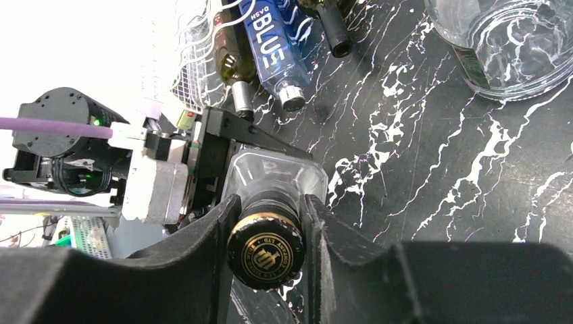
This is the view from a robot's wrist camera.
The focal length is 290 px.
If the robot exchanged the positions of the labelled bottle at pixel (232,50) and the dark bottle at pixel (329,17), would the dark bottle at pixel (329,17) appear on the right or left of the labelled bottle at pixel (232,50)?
Left
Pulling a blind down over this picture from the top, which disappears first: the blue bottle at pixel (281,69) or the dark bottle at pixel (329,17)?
The dark bottle
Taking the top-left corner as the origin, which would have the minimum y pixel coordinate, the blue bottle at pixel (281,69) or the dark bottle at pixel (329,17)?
The dark bottle
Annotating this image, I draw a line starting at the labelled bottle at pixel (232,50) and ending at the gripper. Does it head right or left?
Right
